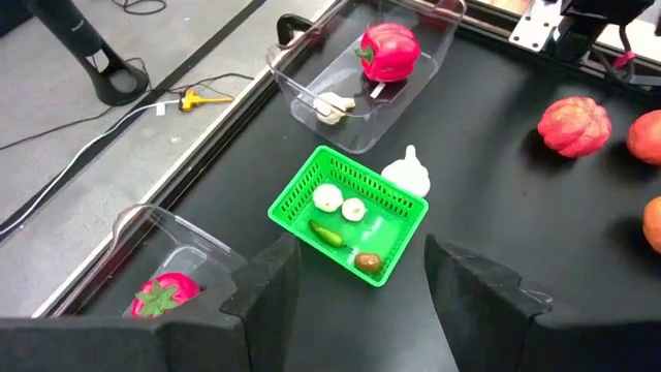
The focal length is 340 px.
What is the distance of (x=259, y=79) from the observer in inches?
20.98

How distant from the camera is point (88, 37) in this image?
1457mm

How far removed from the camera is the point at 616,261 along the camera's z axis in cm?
39.3

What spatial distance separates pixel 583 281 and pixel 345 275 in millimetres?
278

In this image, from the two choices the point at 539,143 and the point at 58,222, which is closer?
the point at 539,143

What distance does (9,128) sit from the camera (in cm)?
166.5

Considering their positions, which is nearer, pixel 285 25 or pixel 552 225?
pixel 552 225

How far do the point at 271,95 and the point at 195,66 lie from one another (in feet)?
4.792

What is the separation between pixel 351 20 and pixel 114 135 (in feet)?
4.872

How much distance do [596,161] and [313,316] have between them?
1.414 feet

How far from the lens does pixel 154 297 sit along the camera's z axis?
33.9 centimetres

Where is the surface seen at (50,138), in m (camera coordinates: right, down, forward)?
(-1.387, -0.247, 1.619)

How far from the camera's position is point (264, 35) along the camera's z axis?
181.9cm

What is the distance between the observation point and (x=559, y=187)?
439 mm

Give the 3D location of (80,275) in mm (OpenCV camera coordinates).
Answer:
(-312, 106, 407)

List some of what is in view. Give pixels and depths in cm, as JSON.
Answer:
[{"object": "green basket", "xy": [349, 215], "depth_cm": 41.9}]

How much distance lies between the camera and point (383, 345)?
371mm

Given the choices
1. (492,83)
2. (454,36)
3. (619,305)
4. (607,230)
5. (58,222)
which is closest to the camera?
(619,305)
